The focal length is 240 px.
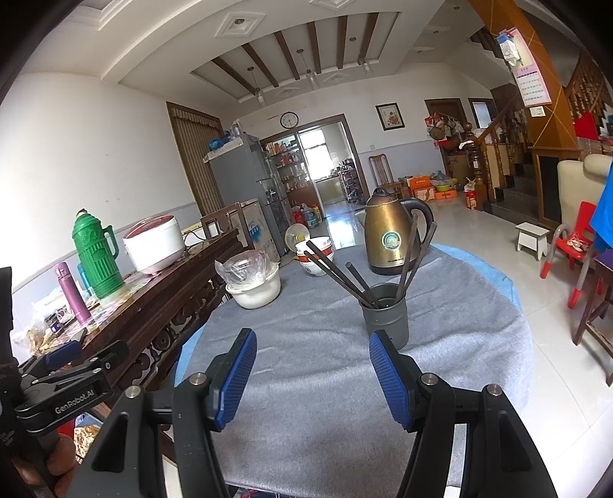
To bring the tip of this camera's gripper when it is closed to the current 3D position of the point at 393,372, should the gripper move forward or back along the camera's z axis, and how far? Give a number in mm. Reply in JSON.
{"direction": "back", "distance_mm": 41}

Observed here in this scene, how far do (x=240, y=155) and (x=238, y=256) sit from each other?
8.480 ft

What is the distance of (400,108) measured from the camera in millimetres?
3699

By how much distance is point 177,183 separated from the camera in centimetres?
214.1

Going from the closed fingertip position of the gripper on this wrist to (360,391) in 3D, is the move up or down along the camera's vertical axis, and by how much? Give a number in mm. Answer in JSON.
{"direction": "down", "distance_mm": 151}

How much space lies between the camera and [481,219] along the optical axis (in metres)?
2.281

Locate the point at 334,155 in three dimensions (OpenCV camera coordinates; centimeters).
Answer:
(49.7, -239.7, 448.0)

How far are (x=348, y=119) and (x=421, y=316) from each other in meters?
4.691

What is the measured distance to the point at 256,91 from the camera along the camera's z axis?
2.757 meters

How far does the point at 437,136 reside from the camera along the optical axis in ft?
12.405

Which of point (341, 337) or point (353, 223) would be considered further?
point (353, 223)

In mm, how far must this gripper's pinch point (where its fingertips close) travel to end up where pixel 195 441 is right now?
87

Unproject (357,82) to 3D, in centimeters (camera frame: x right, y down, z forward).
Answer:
(94.8, -376.3, 355.1)

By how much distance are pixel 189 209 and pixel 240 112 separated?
2758 mm

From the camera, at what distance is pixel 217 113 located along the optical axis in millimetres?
3239

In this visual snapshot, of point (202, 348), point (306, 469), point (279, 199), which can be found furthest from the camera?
point (279, 199)

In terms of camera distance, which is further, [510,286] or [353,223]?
[353,223]

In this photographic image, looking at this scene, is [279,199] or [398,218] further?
[279,199]

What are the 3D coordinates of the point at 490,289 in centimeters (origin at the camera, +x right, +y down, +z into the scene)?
(38.2, 3.9, 39.2)

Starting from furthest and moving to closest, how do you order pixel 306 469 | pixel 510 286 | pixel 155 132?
pixel 155 132
pixel 510 286
pixel 306 469

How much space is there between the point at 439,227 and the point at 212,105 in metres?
3.851

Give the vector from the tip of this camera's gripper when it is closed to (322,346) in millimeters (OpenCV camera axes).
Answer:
(22, 116, 326)

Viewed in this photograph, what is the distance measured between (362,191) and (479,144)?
276.2 centimetres

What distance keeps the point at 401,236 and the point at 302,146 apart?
4470mm

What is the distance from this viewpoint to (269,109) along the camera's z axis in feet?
12.840

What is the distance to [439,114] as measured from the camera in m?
3.613

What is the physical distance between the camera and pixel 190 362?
51.9cm
